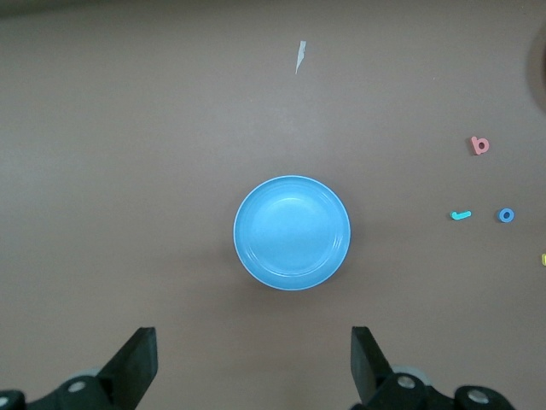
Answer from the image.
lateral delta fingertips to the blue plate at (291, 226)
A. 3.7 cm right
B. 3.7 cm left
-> A. 3.7 cm right
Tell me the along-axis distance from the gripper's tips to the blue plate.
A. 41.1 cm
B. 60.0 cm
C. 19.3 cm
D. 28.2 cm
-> A. 41.1 cm
